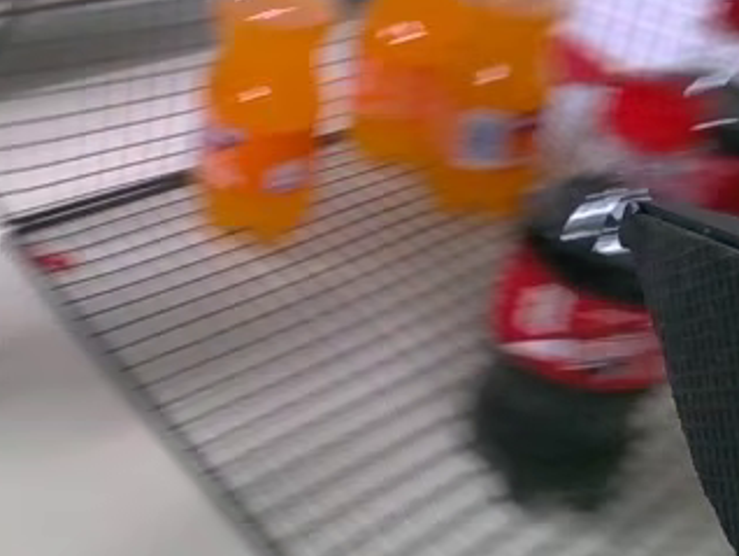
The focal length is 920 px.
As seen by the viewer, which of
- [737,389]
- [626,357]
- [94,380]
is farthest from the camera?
[94,380]

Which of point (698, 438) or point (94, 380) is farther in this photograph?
point (94, 380)

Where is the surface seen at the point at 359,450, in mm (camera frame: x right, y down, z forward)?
(-5, 63, 352)

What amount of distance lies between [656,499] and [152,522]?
18.3 cm

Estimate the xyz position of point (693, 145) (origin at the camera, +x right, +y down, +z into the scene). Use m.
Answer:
(0.092, -0.039, 0.277)

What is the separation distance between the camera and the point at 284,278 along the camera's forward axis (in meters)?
0.427

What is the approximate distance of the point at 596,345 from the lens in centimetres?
29.4

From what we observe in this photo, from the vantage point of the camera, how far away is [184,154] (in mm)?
504

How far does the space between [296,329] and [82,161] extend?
0.559 ft

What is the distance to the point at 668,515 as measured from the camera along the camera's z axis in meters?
0.356

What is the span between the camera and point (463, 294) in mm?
442

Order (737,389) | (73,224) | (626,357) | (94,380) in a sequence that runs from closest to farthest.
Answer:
(737,389) < (626,357) < (94,380) < (73,224)

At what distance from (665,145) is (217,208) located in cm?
21.8

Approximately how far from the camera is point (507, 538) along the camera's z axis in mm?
334

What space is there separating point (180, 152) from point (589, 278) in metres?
0.284

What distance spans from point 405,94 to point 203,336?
0.184 metres

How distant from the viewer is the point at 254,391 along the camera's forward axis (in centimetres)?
36.6

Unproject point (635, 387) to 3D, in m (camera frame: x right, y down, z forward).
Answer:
(0.082, 0.033, 0.308)

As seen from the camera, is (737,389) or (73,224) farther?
(73,224)

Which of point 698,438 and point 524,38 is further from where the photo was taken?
point 524,38

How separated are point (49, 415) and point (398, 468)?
131 mm

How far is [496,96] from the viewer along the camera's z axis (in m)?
0.445

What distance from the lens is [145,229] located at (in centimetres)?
44.0
